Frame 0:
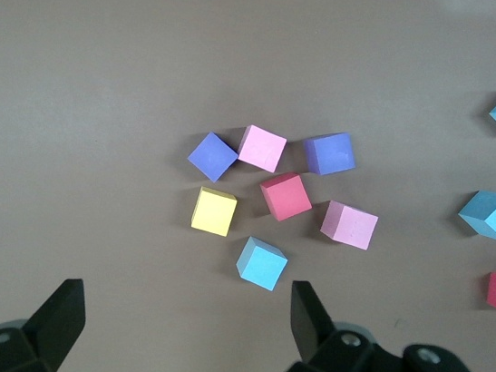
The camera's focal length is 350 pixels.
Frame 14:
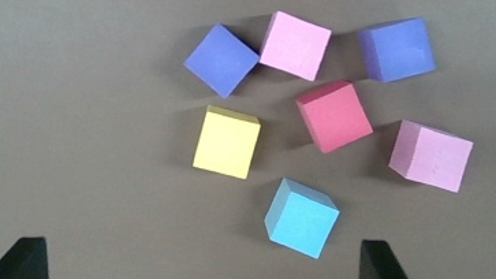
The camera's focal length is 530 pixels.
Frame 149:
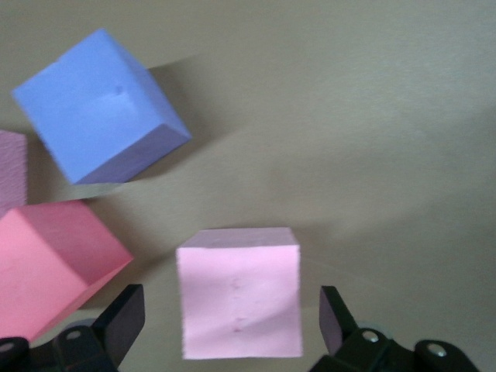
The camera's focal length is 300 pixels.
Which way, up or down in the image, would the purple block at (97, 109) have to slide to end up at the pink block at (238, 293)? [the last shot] down
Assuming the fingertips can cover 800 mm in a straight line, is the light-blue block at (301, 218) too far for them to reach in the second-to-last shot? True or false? false
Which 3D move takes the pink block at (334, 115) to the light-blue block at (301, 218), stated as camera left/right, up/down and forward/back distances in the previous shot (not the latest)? 36 mm left, 113 mm down, 1 mm forward
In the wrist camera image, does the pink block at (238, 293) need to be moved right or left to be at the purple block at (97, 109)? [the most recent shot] left
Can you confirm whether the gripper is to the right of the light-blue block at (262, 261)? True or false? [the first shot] false
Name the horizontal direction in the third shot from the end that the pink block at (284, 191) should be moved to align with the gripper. left
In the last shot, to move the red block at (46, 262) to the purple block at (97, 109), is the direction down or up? up
